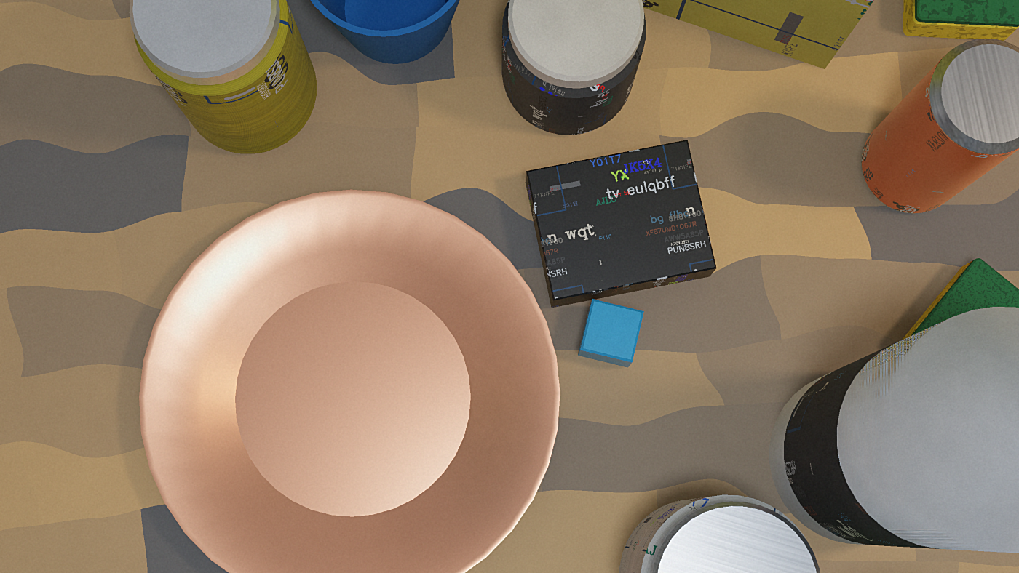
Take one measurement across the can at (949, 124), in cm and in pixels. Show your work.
Physical span ≈ 5.0 cm
Opposite edges: (913, 88), (992, 167)
Span in pixels = sqrt((992 - 913)^2 + (167 - 88)^2) = 112 px
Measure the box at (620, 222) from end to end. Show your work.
Physical span ≈ 8.5 cm
Opposite edges: (537, 239), (702, 207)
Span in pixels = sqrt((702 - 537)^2 + (239 - 207)^2) = 168 px
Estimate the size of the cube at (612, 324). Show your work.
Physical span ≈ 3.0 cm
Opposite edges: (604, 362), (617, 304)
Span in pixels = sqrt((617 - 604)^2 + (362 - 304)^2) = 59 px
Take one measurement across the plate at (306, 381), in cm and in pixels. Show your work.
Physical span ≈ 20.9 cm
Opposite edges: (140, 381), (558, 381)
Span in pixels = 558 - 140 = 418 px
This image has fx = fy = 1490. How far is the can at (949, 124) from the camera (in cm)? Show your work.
Depth = focal length * physical span / span in pixels = 1490 * 5.0 / 112 = 66.5 cm
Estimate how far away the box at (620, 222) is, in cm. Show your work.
Depth = focal length * physical span / span in pixels = 1490 * 8.5 / 168 = 75.4 cm
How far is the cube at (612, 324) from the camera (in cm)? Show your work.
Depth = focal length * physical span / span in pixels = 1490 * 3.0 / 59 = 75.8 cm
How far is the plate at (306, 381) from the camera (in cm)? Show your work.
Depth = focal length * physical span / span in pixels = 1490 * 20.9 / 418 = 74.5 cm
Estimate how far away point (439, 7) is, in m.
0.795
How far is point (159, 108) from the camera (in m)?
0.789
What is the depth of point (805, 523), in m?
0.748
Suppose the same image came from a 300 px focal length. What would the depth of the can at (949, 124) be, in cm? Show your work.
Depth = focal length * physical span / span in pixels = 300 * 5.0 / 112 = 13.4 cm
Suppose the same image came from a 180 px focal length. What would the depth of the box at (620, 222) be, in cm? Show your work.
Depth = focal length * physical span / span in pixels = 180 * 8.5 / 168 = 9.1 cm
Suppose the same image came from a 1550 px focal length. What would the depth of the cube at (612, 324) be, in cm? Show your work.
Depth = focal length * physical span / span in pixels = 1550 * 3.0 / 59 = 78.8 cm
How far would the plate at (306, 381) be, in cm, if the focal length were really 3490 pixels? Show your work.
Depth = focal length * physical span / span in pixels = 3490 * 20.9 / 418 = 174.5 cm
